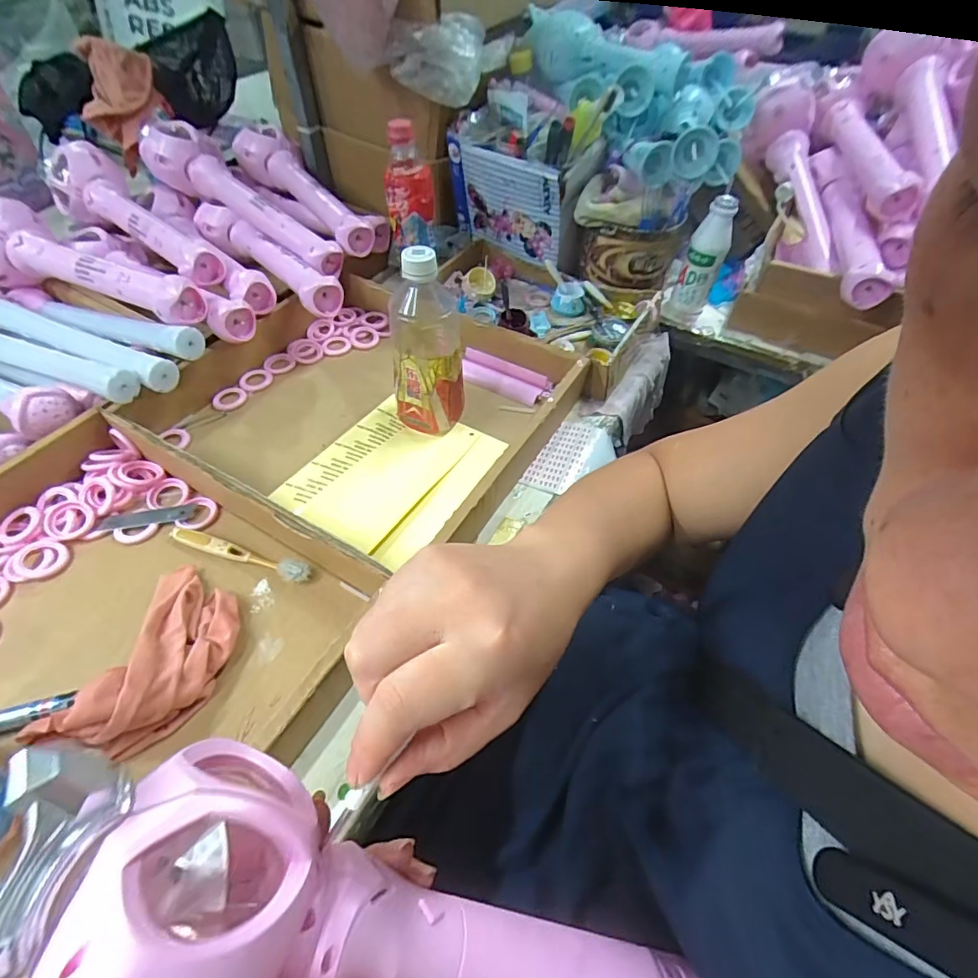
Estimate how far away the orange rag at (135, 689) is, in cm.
36.7
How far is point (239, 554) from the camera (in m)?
0.44
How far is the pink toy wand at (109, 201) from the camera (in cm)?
61.1
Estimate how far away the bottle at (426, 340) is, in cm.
49.9
